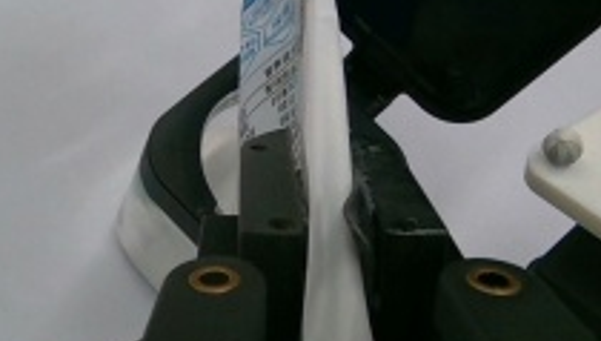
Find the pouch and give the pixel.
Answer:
(304, 118)

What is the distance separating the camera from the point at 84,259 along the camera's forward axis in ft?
0.786

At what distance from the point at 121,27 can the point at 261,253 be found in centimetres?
23.6

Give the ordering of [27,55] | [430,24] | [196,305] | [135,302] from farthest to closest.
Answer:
[27,55] → [135,302] → [430,24] → [196,305]

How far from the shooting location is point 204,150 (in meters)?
0.188

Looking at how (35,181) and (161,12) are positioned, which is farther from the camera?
(161,12)

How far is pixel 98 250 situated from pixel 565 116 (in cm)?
28.4

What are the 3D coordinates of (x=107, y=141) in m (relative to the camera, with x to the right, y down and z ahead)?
(-0.084, -0.012, 0.264)

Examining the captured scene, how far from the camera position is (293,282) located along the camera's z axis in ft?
0.273

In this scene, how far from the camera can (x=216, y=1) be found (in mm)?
319

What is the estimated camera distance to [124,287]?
0.793 feet

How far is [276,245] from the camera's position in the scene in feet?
0.272

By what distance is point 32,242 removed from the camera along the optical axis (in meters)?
0.235

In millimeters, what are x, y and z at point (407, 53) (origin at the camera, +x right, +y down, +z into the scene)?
(35, -39, 210)

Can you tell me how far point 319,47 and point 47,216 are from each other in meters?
0.174

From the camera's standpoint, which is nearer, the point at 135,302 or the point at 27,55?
the point at 135,302

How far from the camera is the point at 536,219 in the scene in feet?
1.119

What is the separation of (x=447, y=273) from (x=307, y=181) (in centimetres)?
2.8
